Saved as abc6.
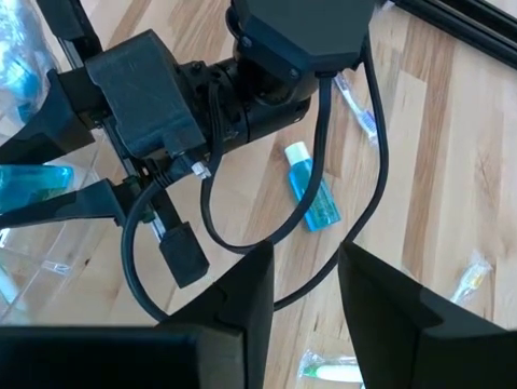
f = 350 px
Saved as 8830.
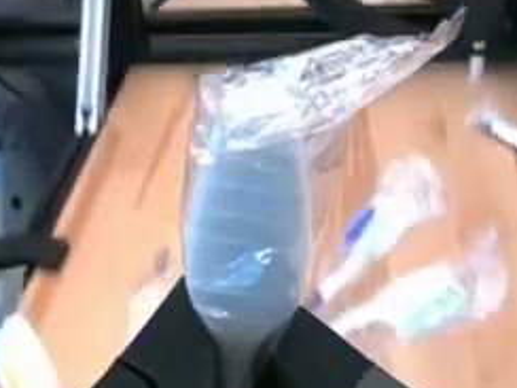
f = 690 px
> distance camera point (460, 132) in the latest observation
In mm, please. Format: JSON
{"result_mm": 543}
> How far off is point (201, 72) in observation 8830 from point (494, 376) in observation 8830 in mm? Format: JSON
{"result_mm": 367}
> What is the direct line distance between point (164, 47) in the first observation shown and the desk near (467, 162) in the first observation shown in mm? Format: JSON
{"result_mm": 424}
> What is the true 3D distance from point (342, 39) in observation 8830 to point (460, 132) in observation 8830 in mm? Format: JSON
{"result_mm": 145}
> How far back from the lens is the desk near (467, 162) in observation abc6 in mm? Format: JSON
{"result_mm": 440}
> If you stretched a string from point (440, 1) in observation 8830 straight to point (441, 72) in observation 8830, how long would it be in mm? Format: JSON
{"result_mm": 98}
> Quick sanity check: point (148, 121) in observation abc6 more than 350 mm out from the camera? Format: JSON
{"result": false}
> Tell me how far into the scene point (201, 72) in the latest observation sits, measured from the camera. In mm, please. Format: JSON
{"result_mm": 632}
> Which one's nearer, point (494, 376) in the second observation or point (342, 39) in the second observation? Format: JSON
{"result": "point (494, 376) in the second observation"}
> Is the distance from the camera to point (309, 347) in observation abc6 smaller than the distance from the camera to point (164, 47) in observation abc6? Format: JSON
{"result": false}
